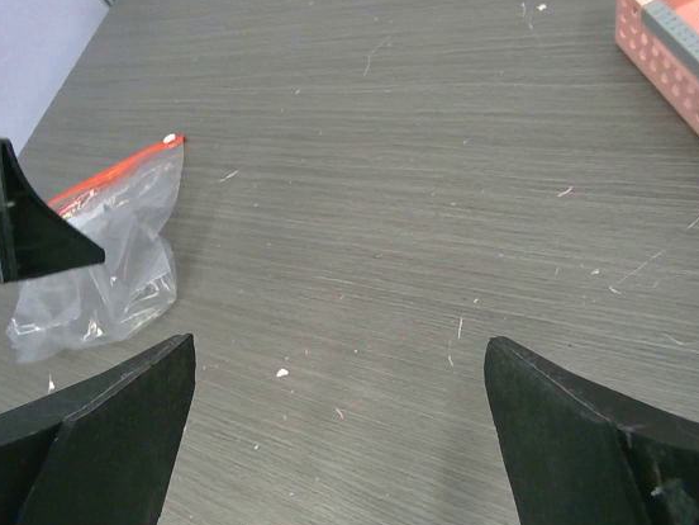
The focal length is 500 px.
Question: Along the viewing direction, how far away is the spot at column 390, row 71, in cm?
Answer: 52.3 cm

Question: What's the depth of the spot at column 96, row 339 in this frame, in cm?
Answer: 52.0 cm

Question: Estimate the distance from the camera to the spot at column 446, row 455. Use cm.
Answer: 34.2 cm

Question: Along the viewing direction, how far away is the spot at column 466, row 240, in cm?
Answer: 40.8 cm

